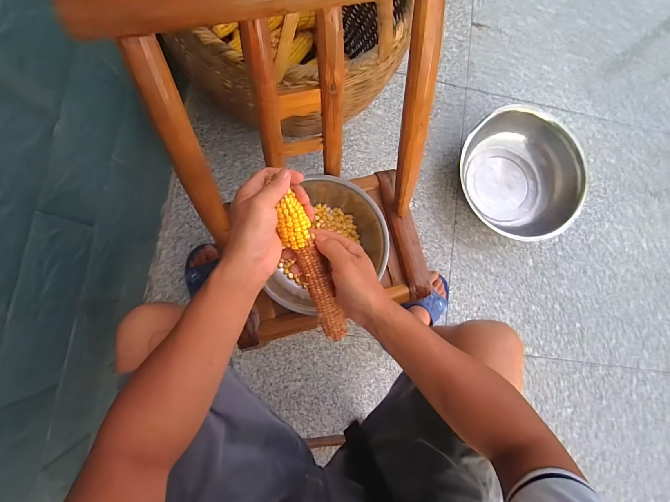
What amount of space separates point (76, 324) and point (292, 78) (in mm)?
578

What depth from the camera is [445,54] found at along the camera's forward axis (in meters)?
1.058

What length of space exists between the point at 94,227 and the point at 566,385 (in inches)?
49.65

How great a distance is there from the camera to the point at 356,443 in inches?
21.36

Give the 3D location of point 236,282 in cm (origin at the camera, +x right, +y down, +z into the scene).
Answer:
(-10.2, 3.2, 33.0)

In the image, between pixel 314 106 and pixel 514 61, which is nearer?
pixel 314 106

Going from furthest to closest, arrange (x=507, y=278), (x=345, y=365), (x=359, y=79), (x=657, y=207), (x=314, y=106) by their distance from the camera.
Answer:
1. (x=657, y=207)
2. (x=507, y=278)
3. (x=345, y=365)
4. (x=359, y=79)
5. (x=314, y=106)

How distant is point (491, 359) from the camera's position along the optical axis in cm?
43.1

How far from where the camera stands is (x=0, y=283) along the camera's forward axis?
415mm

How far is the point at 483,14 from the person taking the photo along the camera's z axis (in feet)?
3.460

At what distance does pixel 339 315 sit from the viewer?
17.66 inches

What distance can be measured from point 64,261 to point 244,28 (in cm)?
46.8

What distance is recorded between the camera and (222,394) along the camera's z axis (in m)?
0.402

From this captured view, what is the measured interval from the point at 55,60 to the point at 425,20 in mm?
501

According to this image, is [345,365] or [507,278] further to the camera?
[507,278]

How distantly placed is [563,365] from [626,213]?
545 mm

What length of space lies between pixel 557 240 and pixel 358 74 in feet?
2.694

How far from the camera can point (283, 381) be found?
2.761 feet

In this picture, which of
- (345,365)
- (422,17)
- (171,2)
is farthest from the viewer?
(345,365)

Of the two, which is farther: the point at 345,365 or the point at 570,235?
the point at 570,235

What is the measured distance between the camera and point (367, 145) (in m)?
0.948

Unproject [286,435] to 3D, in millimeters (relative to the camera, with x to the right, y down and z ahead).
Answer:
(-75, 283, 491)

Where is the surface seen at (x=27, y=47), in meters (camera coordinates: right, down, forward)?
(-0.392, -0.259, 0.408)
